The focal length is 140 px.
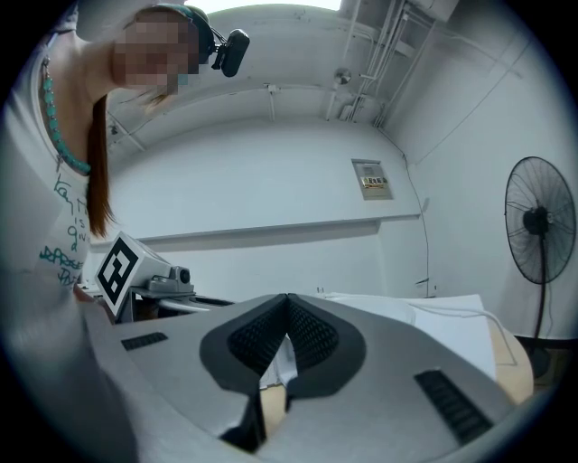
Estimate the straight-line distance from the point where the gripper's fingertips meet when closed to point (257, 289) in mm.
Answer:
1183

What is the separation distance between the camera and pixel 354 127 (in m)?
1.589

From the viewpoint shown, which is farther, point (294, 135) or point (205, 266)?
point (294, 135)

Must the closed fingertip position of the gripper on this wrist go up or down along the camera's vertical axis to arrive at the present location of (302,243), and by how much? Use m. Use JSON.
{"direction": "down", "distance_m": 0.111}

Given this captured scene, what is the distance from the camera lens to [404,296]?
1.080 meters

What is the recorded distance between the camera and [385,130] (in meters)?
1.605

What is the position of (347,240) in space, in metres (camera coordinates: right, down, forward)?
(0.574, 0.148, 1.300)

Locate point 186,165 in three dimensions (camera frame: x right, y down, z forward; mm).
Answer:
(-1227, -714, 1300)

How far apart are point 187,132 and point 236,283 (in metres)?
2.173

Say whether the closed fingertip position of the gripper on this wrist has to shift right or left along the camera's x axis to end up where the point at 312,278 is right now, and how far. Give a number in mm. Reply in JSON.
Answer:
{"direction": "right", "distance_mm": 216}

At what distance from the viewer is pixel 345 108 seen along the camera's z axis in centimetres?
142.9

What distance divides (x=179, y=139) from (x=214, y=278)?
197.1cm

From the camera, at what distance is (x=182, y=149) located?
137.1 centimetres

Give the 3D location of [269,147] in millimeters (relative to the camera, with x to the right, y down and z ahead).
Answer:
(-231, -880, 1393)

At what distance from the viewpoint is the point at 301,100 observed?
1388 millimetres

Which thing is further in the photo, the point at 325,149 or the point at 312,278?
the point at 325,149

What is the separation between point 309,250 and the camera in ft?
4.120

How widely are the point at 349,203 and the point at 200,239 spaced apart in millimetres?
1520

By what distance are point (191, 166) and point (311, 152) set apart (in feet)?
4.534

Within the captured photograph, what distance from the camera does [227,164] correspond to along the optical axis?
4.306 ft

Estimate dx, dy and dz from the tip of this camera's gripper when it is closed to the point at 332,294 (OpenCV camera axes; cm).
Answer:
(14.9, 17.4, 30.7)

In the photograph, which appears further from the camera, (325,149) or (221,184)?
(325,149)

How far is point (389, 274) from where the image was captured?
1155 millimetres

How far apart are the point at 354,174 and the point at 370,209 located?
42.9 centimetres

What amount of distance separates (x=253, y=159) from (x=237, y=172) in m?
0.218
